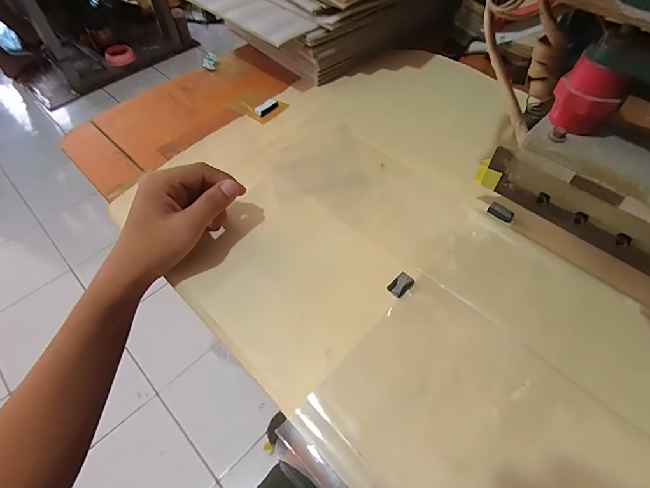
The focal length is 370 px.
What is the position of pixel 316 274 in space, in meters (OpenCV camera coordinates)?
(-0.008, 0.028, 0.338)

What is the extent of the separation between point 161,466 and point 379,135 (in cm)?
110.5

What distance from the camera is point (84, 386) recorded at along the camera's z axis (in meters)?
0.316

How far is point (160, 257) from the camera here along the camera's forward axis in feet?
0.985

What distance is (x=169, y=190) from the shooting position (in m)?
0.313

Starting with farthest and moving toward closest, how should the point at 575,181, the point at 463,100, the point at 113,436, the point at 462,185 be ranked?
the point at 113,436 > the point at 463,100 > the point at 462,185 > the point at 575,181

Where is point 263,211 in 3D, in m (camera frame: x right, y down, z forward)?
(-0.064, -0.033, 0.383)

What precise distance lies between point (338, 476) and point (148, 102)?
1.645 ft

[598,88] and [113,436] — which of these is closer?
[598,88]

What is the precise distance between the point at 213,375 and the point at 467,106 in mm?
1071

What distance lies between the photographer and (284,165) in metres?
0.421

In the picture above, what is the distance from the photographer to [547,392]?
269mm

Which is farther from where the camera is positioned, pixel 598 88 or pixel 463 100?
pixel 463 100

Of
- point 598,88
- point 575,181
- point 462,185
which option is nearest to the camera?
point 598,88

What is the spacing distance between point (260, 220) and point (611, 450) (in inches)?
13.10

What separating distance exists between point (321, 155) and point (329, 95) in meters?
0.127

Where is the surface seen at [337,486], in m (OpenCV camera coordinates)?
(0.008, 0.160, 0.243)

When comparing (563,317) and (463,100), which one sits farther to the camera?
(463,100)

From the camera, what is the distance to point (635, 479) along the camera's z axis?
236 mm

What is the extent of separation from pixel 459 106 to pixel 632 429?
37.5 centimetres

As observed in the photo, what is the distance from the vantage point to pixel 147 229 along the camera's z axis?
304mm

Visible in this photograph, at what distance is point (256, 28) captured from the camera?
475mm

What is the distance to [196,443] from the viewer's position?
3.539 feet
